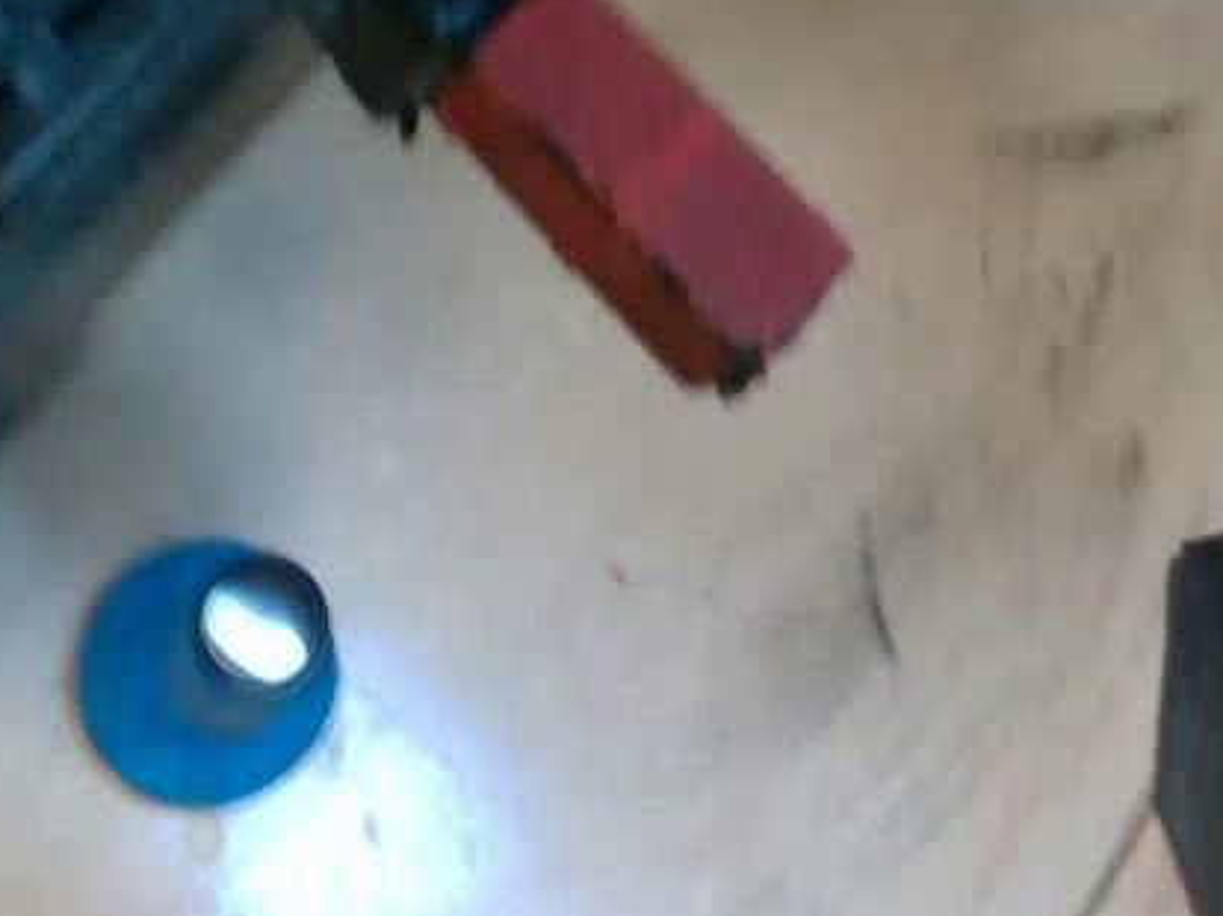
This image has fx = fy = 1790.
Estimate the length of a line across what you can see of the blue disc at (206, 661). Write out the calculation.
Real span ~ 5.0 cm
Endpoints: (206, 539), (206, 808)
Apparent span = 808 - 539 = 269 px
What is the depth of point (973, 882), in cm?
38.1
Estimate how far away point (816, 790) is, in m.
0.378
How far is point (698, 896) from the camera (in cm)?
36.5
